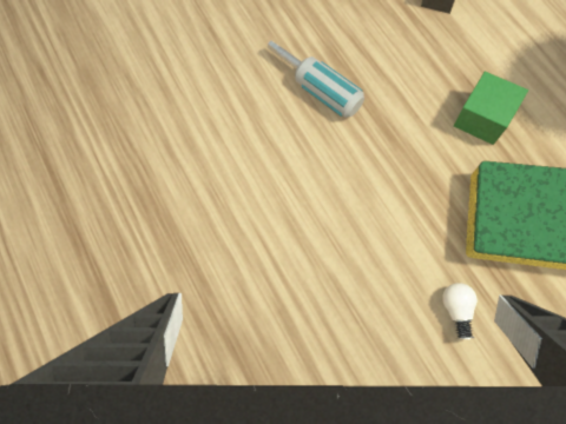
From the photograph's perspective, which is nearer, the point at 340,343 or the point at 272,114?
the point at 340,343

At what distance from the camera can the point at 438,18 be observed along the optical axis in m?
0.377

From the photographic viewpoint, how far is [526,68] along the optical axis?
1.173 feet

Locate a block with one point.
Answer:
(491,107)

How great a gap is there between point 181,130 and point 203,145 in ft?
0.079

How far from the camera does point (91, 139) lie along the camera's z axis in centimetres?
38.9

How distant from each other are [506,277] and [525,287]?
1.3cm

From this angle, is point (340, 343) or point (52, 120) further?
point (52, 120)

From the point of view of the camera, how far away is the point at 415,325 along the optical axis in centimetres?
32.2

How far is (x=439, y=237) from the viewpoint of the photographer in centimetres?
33.5

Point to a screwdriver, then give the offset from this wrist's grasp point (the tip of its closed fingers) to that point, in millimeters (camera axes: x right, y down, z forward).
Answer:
[323,83], offset (12, -126, 200)

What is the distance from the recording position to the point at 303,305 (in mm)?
334

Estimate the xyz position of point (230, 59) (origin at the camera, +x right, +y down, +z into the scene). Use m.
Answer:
(-0.044, -0.127, 0.392)

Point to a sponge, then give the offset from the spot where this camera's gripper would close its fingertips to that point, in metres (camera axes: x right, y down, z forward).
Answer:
(555, 218), offset (0.153, -0.026, 0.152)

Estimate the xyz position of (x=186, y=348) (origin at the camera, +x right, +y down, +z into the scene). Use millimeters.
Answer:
(-69, 97, 337)

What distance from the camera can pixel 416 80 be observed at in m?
0.366

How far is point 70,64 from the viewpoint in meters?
0.411

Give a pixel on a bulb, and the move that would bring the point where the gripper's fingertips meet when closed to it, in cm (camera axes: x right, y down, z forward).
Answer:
(460, 307), offset (9.5, 3.1, 15.3)

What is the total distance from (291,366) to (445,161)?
0.600ft

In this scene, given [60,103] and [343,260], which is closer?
[343,260]

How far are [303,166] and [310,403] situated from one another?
0.298 m
